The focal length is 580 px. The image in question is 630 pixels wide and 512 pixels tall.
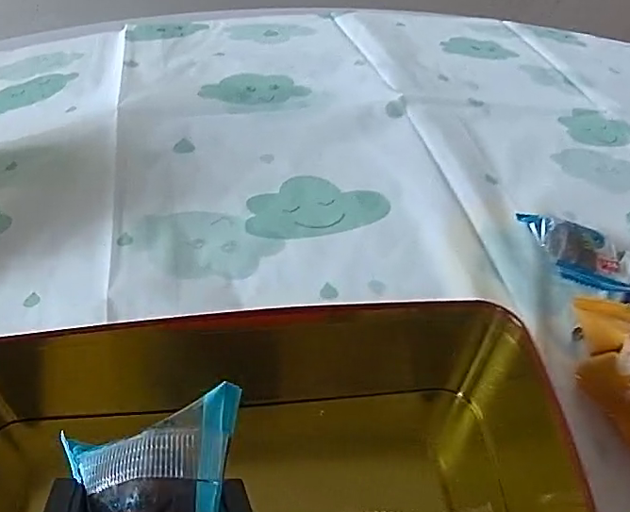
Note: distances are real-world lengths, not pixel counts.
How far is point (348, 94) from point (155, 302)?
0.200m

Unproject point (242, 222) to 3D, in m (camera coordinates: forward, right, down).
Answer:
(0.263, -0.032, -0.015)

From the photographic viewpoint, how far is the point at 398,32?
447 millimetres

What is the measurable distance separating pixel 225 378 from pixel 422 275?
109 mm

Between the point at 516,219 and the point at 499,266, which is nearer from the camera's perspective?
the point at 499,266

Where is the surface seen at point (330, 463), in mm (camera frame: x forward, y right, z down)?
(180, 7, 66)

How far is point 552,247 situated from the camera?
248mm

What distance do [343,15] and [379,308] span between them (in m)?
0.376

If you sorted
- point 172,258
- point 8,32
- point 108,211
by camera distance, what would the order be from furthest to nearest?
point 8,32
point 108,211
point 172,258

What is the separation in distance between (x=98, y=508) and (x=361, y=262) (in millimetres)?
171

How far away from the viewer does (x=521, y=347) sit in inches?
6.44

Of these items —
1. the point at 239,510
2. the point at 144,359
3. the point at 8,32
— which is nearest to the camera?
the point at 239,510

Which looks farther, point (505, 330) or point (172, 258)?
point (172, 258)

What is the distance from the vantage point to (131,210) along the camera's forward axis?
266 millimetres

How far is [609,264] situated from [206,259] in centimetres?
18.2

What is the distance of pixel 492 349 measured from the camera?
0.175 m

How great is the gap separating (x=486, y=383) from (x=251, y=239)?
0.399 ft

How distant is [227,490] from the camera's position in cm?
10.3

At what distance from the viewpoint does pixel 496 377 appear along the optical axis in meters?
0.177

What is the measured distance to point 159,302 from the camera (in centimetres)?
22.6

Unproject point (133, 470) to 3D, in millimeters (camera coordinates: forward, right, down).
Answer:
(102, -34, 41)

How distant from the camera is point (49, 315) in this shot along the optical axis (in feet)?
0.709

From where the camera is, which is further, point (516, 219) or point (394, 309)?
point (516, 219)
